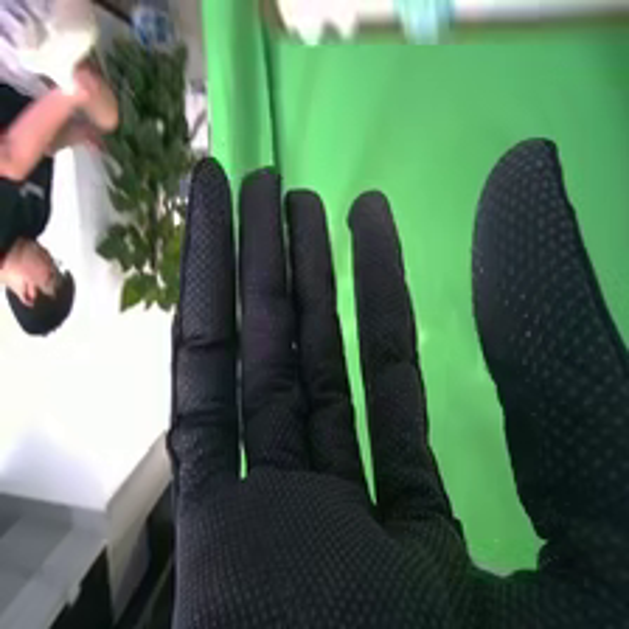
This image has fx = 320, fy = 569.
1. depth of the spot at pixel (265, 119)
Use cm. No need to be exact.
119
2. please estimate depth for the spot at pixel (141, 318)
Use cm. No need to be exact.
302
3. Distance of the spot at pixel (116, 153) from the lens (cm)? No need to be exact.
237
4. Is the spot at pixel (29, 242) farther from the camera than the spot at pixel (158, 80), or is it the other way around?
spot at pixel (158, 80)
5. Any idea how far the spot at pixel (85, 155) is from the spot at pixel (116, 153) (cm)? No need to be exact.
24
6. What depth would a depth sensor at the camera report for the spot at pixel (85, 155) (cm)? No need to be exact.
238
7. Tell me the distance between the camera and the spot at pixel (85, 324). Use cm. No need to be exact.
243
